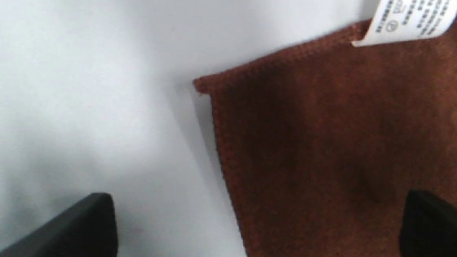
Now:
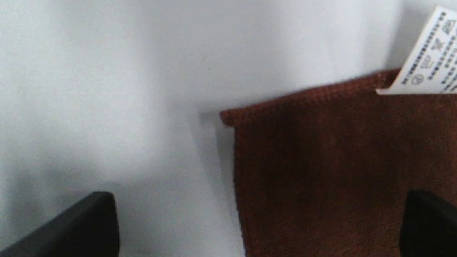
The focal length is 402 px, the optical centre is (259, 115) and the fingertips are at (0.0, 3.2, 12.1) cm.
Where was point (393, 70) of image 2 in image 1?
[367, 20]
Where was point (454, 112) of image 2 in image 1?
[435, 56]
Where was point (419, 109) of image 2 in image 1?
[399, 58]
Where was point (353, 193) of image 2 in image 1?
[340, 149]
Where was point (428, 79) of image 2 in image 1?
[403, 24]
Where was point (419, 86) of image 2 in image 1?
[394, 32]
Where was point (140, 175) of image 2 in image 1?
[134, 167]
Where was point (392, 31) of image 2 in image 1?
out of view
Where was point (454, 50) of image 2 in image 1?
out of view
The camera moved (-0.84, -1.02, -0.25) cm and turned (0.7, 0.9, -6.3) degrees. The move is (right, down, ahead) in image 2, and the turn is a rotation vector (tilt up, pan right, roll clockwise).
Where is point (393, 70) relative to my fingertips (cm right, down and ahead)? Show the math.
Same point in image 1: (367, 20)
Lens distortion: small
Without the rotation = (367, 20) rotated by (-0.7, -0.9, 6.3) degrees = (369, 38)
Shift in y = 38 − 70 = -32 px
Pixels from centre = 38 − 115 = -77 px
Depth = (focal length × move down − pixels from centre × move ahead) ÷ shift = (402 × (-1.02) − (-77) × (-0.25)) ÷ (-32) = (-410.04 − 19.25) ÷ (-32) = -429.29 ÷ (-32) = 13.4 cm
Right of the camera = (x − centre x) × depth ÷ focal length = (393 − 259) × 13.4 ÷ 402 = 4.5 cm
Down from the camera = (y − centre y) × depth ÷ focal length = (70 − 115) × 13.4 ÷ 402 = -1.5 cm
Offset = (right, down, depth) − fingertips = (4.5, -1.5, 13.4) − (0.0, 3.2, 12.1) = (4.5, -4.7, 1.3) cm
Is that point where the fingertips would close? no
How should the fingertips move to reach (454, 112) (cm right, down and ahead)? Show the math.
Same point in image 1: (435, 56)
Lens distortion: small
Without the rotation = (435, 56) rotated by (-0.7, -0.9, 6.3) degrees = (432, 81)
Shift in y = 81 − 112 = -31 px
Pixels from centre = 81 − 115 = -34 px
Depth = (focal length × move down − pixels from centre × move ahead) ÷ shift = (402 × (-1.02) − (-34) × (-0.25)) ÷ (-31) = (-410.04 − 8.5) ÷ (-31) = -418.54 ÷ (-31) = 13.5 cm
Right of the camera = (x − centre x) × depth ÷ focal length = (454 − 259) × 13.5 ÷ 402 = 6.5 cm
Down from the camera = (y − centre y) × depth ÷ focal length = (112 − 115) × 13.5 ÷ 402 = -0.1 cm
Offset = (right, down, depth) − fingertips = (6.5, -0.1, 13.5) − (0.0, 3.2, 12.1) = (6.5, -3.3, 1.4) cm
Is that point where the fingertips would close? no
